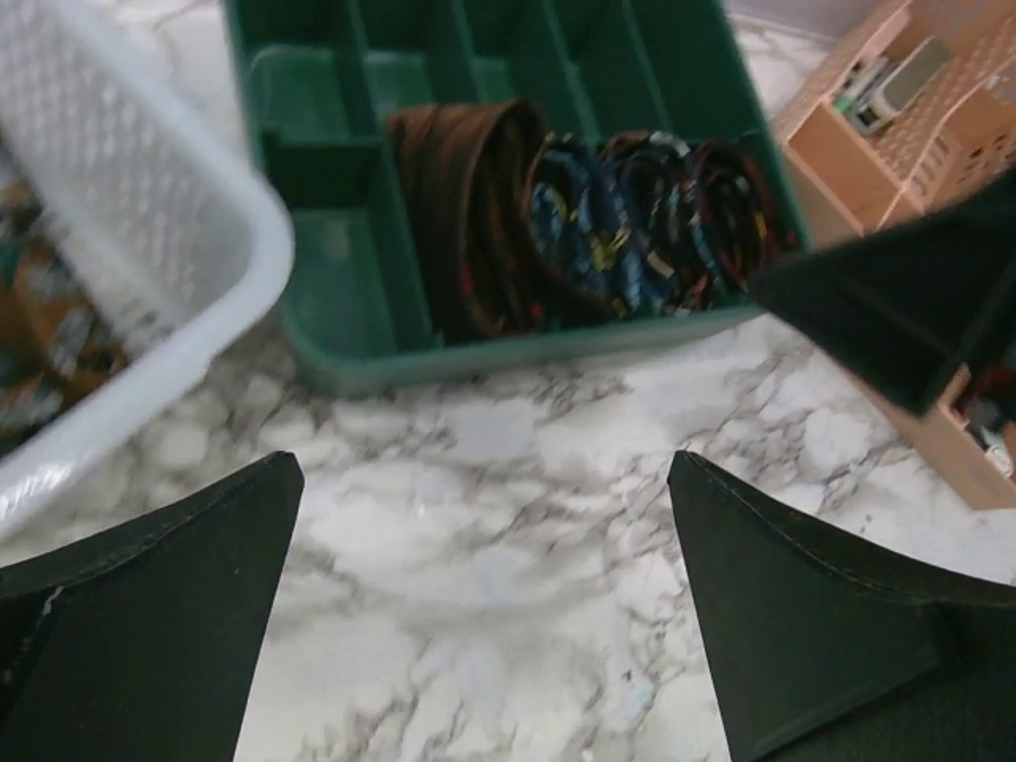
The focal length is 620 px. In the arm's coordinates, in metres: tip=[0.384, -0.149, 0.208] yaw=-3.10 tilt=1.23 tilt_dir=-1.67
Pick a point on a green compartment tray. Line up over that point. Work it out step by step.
Green compartment tray: at (326, 67)
Going straight down, the gripper lands at: (363, 539)
Offset right in the picture ≈ -0.046 m
Offset up in the picture ≈ 0.277 m
Picture right, in the arm's axes = (cos(yaw), sin(yaw)) = (cos(-3.10), sin(-3.10)) = (-0.999, -0.042)
Picture up, in the arm's axes = (-sin(yaw), cos(yaw)) = (0.042, -0.999)
Move = offset right × picture right + offset up × picture up = -0.046 × (-0.999, -0.042) + 0.277 × (0.042, -0.999) = (0.058, -0.275) m
Goal = tip + move = (0.384, -0.149) + (0.058, -0.275) = (0.442, -0.424) m
Length of the move = √(0.058² + (-0.275)²) = 0.281 m
Lined up before the move (within 0.02 m)? 0.281 ≥ 0.02, so no
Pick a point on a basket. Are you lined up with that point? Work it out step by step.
Basket: at (170, 234)
Going straight down, the gripper lands at: (363, 539)
Offset right in the picture ≈ -0.102 m
Offset up in the picture ≈ 0.123 m
Picture right, in the arm's axes = (cos(yaw), sin(yaw)) = (cos(-3.10), sin(-3.10)) = (-0.999, -0.042)
Picture up, in the arm's axes = (-sin(yaw), cos(yaw)) = (0.042, -0.999)
Move = offset right × picture right + offset up × picture up = -0.102 × (-0.999, -0.042) + 0.123 × (0.042, -0.999) = (0.107, -0.119) m
Goal = tip + move = (0.384, -0.149) + (0.107, -0.119) = (0.491, -0.268) m
Length of the move = √(0.107² + (-0.119)²) = 0.160 m
Lined up (within 0.02 m)? 0.160 ≥ 0.02, so no
